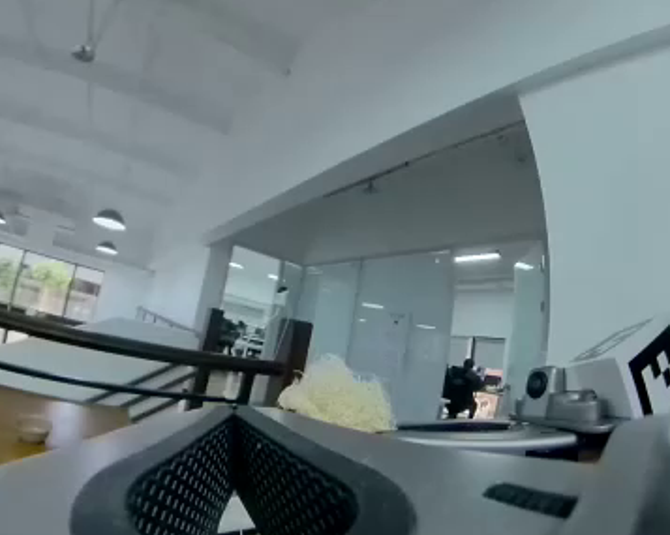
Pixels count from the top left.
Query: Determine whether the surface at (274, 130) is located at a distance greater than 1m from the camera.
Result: Yes.
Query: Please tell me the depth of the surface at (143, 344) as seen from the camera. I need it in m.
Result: 1.05m.
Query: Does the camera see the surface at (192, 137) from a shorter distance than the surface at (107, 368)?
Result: No.
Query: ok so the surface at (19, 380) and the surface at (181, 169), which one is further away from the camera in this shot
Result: The surface at (181, 169).
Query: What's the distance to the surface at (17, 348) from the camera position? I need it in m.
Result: 1.37m.
